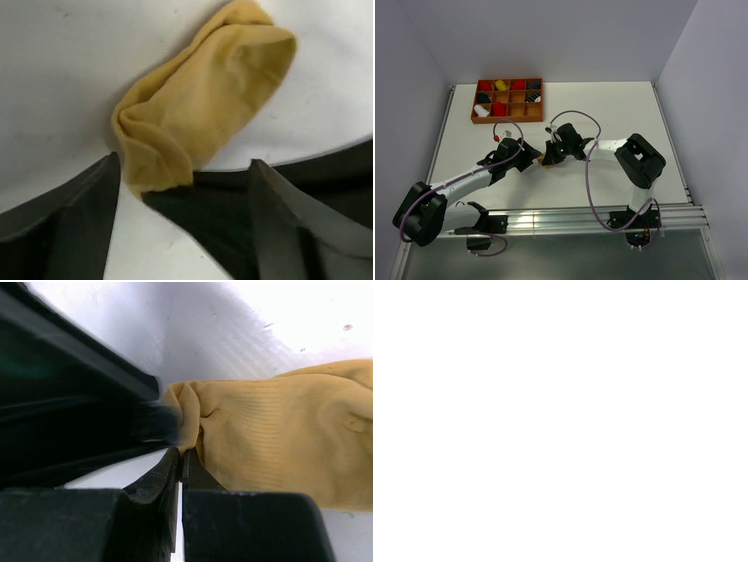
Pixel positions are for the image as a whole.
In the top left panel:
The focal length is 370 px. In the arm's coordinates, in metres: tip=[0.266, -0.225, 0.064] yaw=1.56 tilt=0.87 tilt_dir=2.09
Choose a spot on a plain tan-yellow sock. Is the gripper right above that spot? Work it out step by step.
Plain tan-yellow sock: pixel (200, 95)
Where the gripper would land: (139, 138)
Offset right in the picture ≈ 0.048 m
Offset up in the picture ≈ 0.005 m
Picture right, in the arm's axes = (cos(yaw), sin(yaw)) = (cos(1.56), sin(1.56)) = (0.011, 1.000)
Picture up, in the arm's axes = (-sin(yaw), cos(yaw)) = (-1.000, 0.011)
Move = offset right * picture right + offset up * picture up = 0.048 * (0.011, 1.000) + 0.005 * (-1.000, 0.011) = (-0.004, 0.048) m
Goal = tip + move = (0.266, -0.225) + (-0.004, 0.048) = (0.262, -0.177) m
Length of the move = sqrt((-0.004)^2 + 0.048^2) = 0.048 m
Lined up (within 0.02 m)? 0.048 >= 0.02, so no
